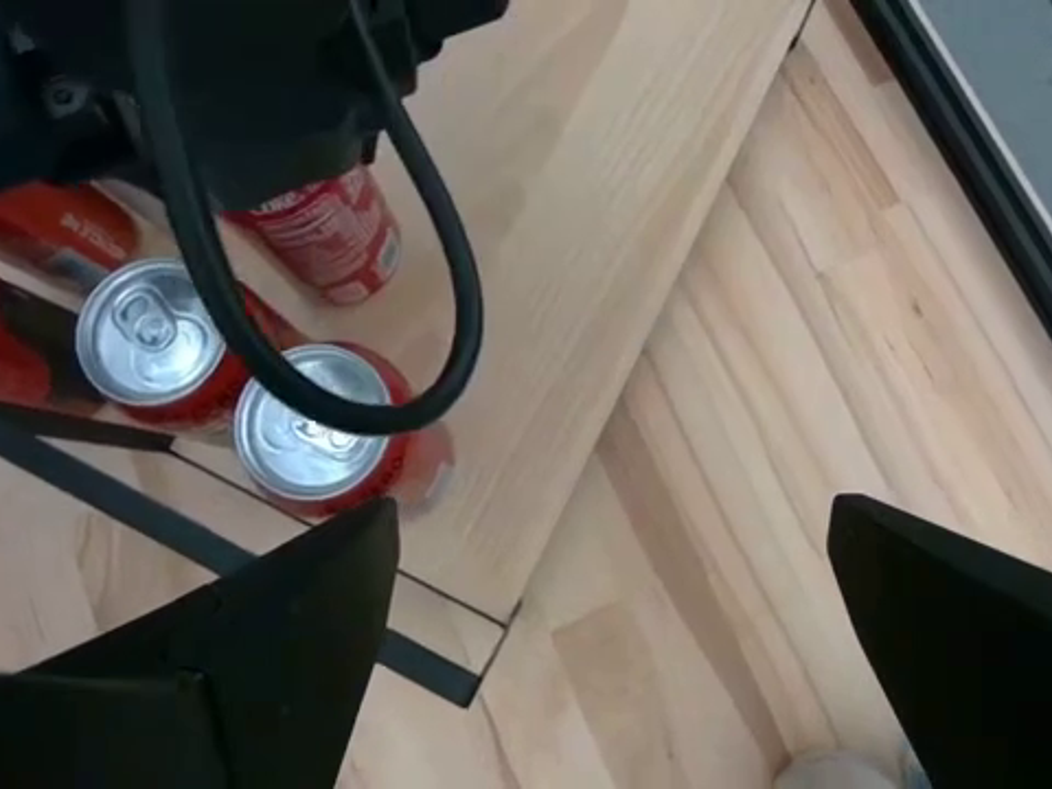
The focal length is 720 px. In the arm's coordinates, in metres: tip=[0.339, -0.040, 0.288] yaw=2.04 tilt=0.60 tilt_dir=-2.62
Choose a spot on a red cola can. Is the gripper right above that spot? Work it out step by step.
Red cola can: at (163, 369)
Where the gripper would land: (593, 558)
Error right in the image: about -0.154 m
Error up in the image: about 0.060 m
Image right, in the arm's axes = (cos(yaw), sin(yaw)) = (cos(2.04), sin(2.04)) = (-0.452, 0.892)
Image up, in the arm's axes = (-sin(yaw), cos(yaw)) = (-0.892, -0.452)
Move = error right * image right + error up * image up = -0.154 * (-0.452, 0.892) + 0.060 * (-0.892, -0.452) = (0.016, -0.164) m
Goal = tip + move = (0.339, -0.040) + (0.016, -0.164) = (0.355, -0.204) m
Length of the move = sqrt(0.016^2 + (-0.164)^2) = 0.165 m
Lined up (within 0.02 m)? 0.165 >= 0.02, so no
